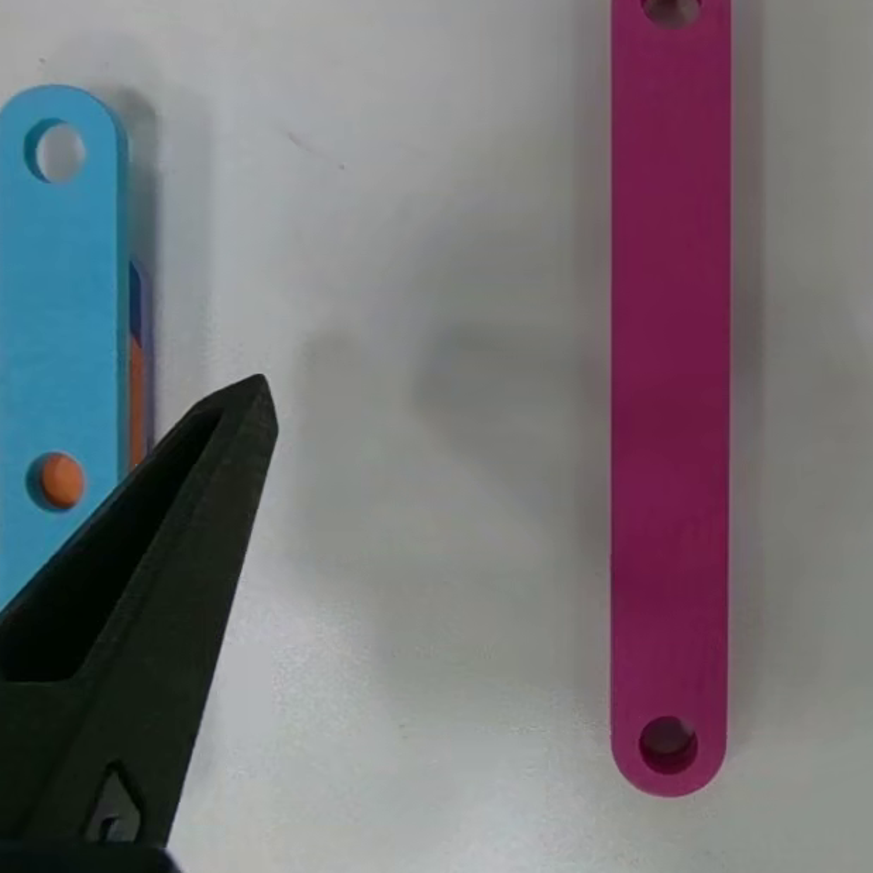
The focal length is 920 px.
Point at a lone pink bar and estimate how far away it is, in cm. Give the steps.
Position in the image: (672, 368)
Edge pixels: (609, 369), (731, 369)
Apparent size = 731 - 609 = 122 px
Real size ~ 1.8 cm
Depth = focal length * real size / apparent size = 920 * 1.8 / 122 = 13.6 cm
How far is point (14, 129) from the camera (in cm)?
13.7
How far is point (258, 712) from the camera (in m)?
0.152
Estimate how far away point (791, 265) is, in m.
0.142
